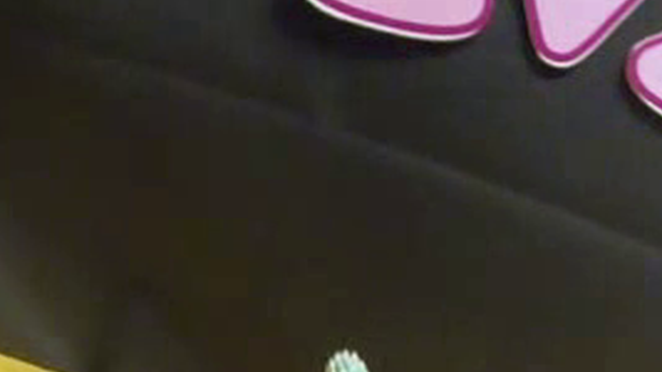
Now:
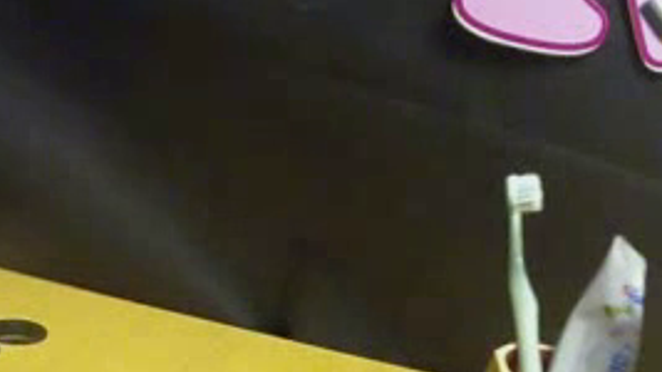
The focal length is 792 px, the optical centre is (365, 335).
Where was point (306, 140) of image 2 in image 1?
[122, 142]
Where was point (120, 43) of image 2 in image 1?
out of view
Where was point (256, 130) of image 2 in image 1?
[67, 128]
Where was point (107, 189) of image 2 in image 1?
out of view
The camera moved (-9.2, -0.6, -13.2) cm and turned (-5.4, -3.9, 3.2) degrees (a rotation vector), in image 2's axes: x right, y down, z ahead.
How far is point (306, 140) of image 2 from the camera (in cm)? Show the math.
Same point in image 1: (122, 142)
Lens distortion: too large to triangulate
Depth by eye ≈ 63.6 cm
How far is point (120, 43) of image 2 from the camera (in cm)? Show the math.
Same point in image 1: out of view, so can't triangulate
Depth by eye ≈ 60.1 cm
